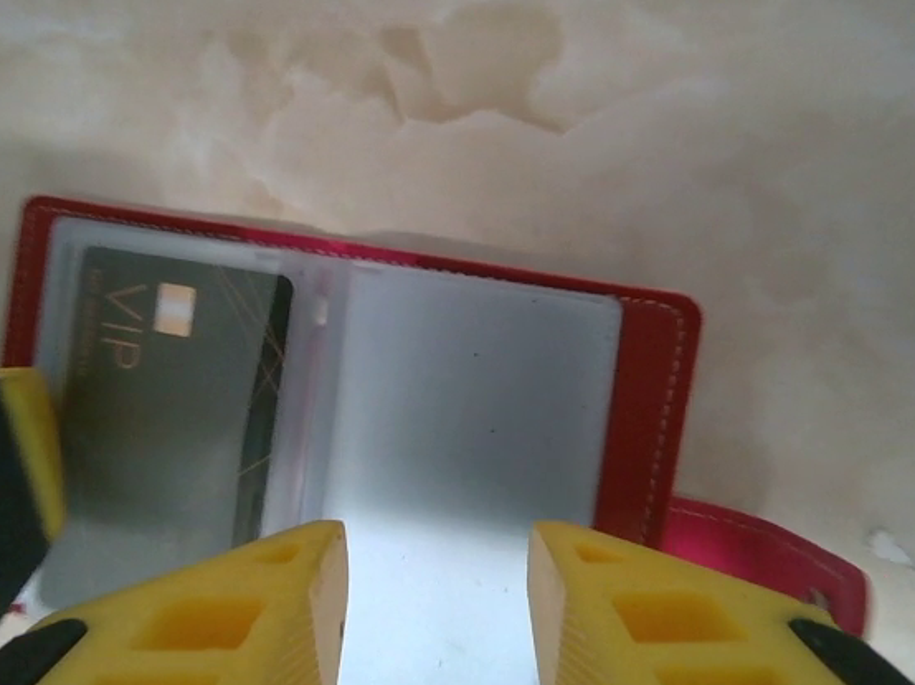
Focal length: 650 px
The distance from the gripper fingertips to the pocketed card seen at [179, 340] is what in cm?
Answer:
8.0
